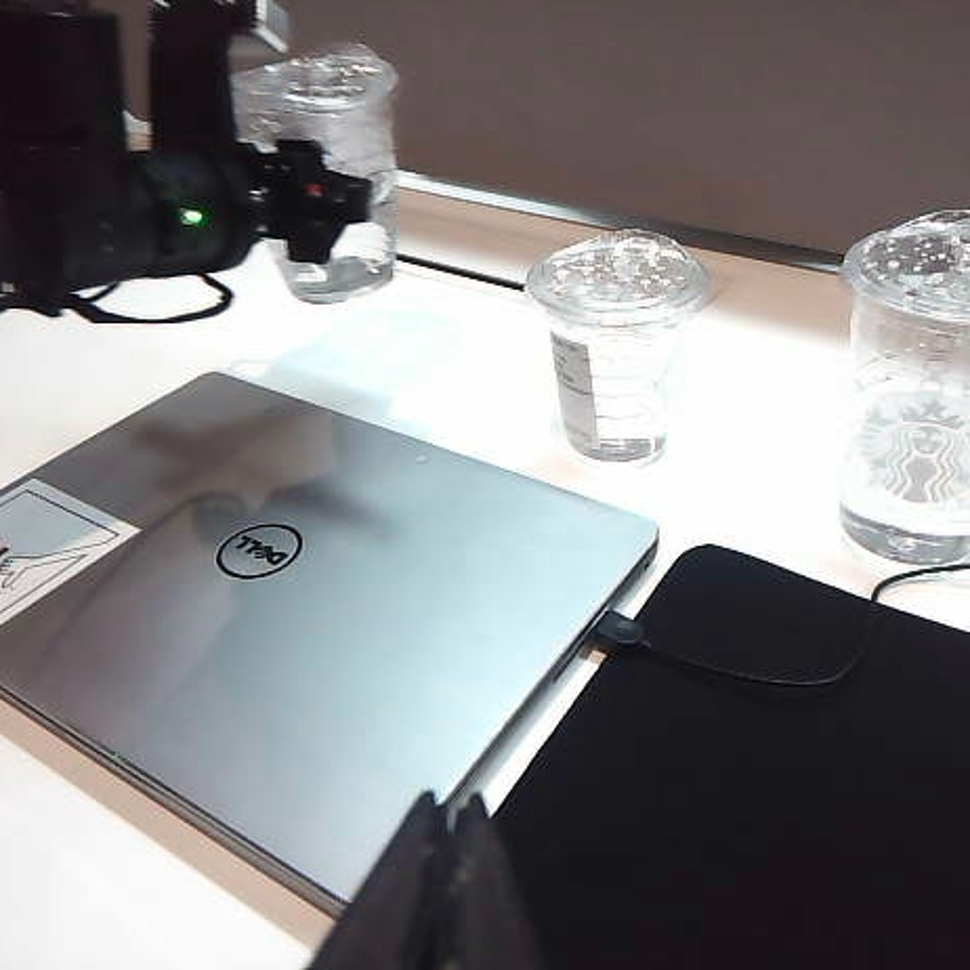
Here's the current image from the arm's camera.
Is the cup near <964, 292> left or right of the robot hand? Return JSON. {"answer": "right"}
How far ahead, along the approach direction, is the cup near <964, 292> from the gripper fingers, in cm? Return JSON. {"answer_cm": 30.7}
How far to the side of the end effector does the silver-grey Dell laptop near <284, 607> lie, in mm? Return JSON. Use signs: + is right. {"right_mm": -114}
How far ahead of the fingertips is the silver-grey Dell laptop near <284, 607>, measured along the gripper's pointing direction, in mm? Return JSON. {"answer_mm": 268}
